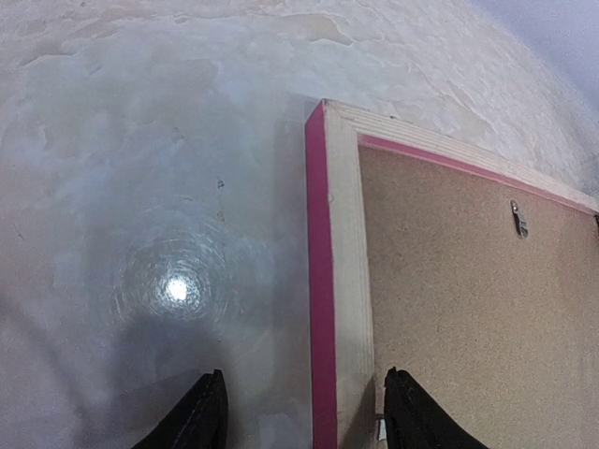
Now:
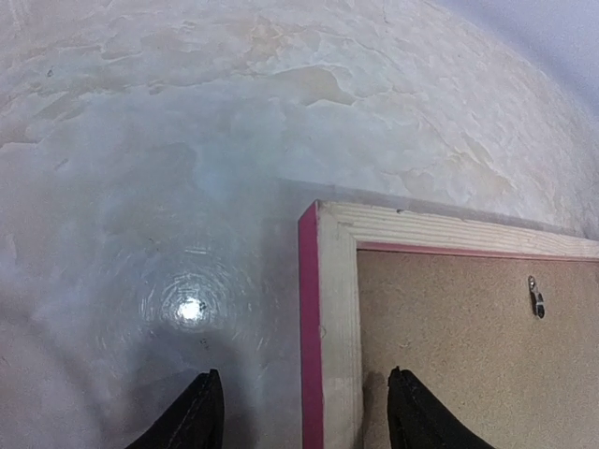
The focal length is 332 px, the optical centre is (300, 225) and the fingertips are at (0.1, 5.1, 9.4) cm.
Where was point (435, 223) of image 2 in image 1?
[424, 132]
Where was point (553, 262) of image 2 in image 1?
[534, 195]
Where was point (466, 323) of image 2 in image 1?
[455, 223]
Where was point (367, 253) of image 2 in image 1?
[366, 149]
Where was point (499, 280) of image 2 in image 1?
[483, 195]
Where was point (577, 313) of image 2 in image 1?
[558, 245]
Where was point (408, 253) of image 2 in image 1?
[401, 155]
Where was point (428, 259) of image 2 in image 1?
[418, 163]
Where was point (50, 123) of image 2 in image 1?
[84, 40]
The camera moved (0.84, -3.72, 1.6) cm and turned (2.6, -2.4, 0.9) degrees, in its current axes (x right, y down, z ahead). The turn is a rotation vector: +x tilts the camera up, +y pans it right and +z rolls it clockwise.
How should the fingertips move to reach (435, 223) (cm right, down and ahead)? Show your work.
Match in image 1: (424, 132)
Lens distortion: too large to triangulate
Estimated depth: about 12.8 cm
Right of the camera: about 5.5 cm
Down from the camera: about -0.1 cm
From the fingertips = (right, down, depth) - fingertips = (5.5, -0.1, 12.8) - (0.1, 5.1, 9.4) = (5.4, -5.2, 3.4) cm
Would the fingertips close on that exact spot? no
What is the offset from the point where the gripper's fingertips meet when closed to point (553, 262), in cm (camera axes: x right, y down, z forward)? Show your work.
Match in image 1: (534, 195)
Lens distortion: too large to triangulate
Estimated depth: about 16.3 cm
Right of the camera: about 15.8 cm
Down from the camera: about 2.3 cm
From the fingertips = (right, down, depth) - fingertips = (15.8, 2.3, 16.3) - (0.1, 5.1, 9.4) = (15.7, -2.8, 6.9) cm
Would the fingertips close on that exact spot? no
